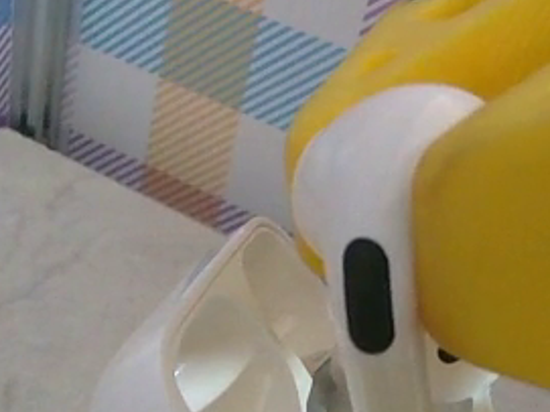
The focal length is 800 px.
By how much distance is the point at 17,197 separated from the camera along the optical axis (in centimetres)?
66.3

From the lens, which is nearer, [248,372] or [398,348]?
[398,348]

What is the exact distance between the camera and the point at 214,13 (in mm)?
711

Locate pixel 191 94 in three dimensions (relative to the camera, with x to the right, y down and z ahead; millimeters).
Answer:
(-72, -100, 747)

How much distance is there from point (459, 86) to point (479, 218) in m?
0.03

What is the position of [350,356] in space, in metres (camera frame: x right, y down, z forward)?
(0.005, 0.010, 0.053)

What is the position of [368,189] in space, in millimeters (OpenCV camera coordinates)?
(6, -1, 50)

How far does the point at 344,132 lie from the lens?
5.4 cm

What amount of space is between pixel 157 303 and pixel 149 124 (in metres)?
0.25

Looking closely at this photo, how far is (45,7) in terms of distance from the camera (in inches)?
29.86

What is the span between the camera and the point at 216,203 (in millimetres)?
772

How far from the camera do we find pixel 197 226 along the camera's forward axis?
0.68m

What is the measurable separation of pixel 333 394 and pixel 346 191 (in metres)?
0.04

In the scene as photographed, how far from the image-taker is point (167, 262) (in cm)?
62.5

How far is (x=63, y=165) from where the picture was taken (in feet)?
2.39

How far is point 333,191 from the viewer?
52 millimetres

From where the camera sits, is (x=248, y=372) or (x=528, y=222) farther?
(x=248, y=372)

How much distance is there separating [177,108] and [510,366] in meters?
0.72
